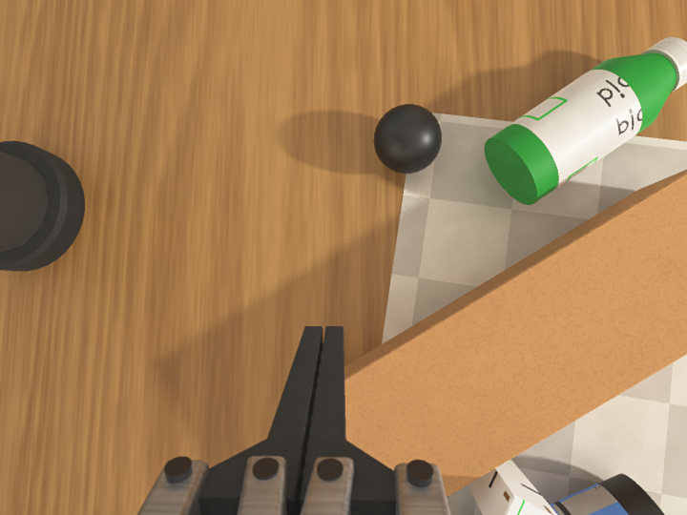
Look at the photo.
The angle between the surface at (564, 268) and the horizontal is 0 degrees.
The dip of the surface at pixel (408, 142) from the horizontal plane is 25 degrees.
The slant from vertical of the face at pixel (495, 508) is 0 degrees.
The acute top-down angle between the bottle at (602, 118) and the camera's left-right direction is 34 degrees.
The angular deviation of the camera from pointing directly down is 7 degrees.
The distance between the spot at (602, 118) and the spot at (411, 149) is 0.106 meters.
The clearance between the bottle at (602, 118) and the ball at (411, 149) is 0.027 meters.
